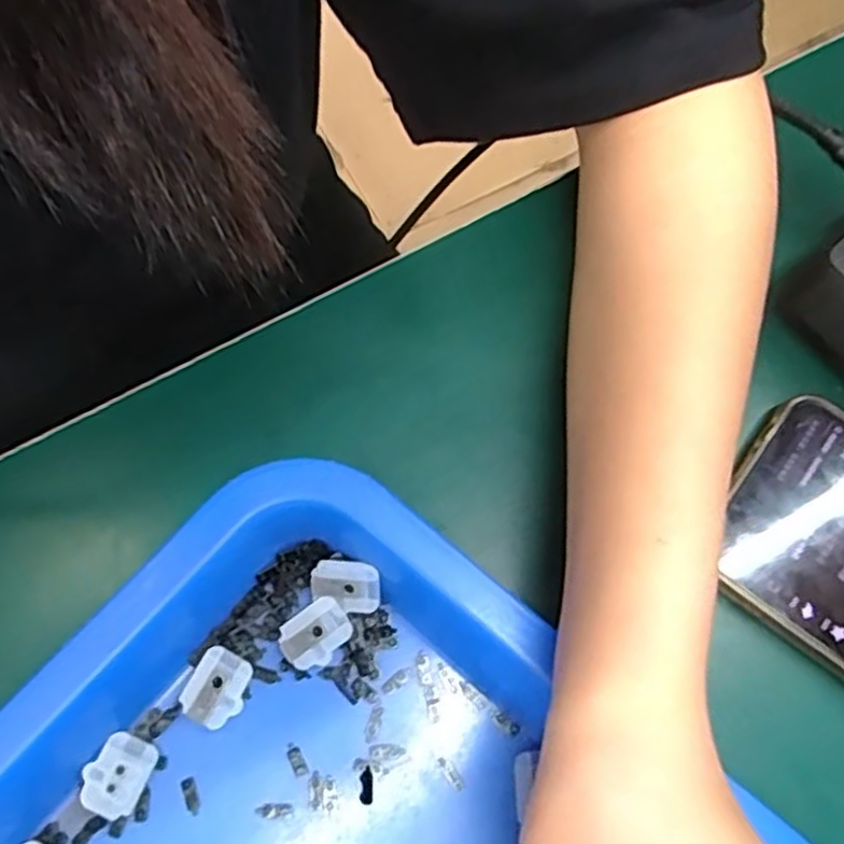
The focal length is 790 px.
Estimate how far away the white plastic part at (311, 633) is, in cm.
24.5
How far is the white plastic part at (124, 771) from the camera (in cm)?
22.9
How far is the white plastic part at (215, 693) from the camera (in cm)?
23.9
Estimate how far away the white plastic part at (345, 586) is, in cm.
24.6
